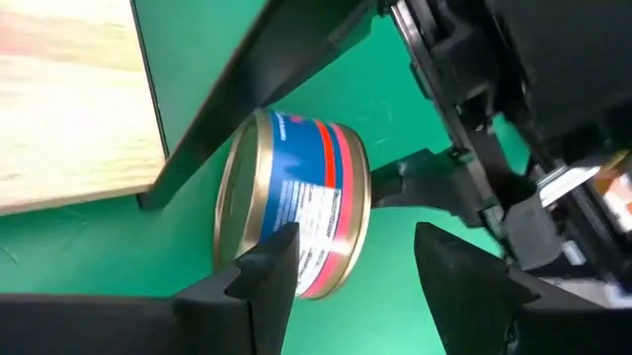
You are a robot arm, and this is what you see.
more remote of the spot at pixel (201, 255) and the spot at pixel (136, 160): spot at pixel (201, 255)
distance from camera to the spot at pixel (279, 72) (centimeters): 7
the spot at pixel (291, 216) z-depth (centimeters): 11
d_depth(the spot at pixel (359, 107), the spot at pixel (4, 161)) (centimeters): 16
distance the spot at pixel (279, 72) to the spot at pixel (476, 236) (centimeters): 28
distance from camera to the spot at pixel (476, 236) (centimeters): 30
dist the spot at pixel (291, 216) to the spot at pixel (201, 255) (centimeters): 7
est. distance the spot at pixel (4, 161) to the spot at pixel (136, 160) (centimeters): 3
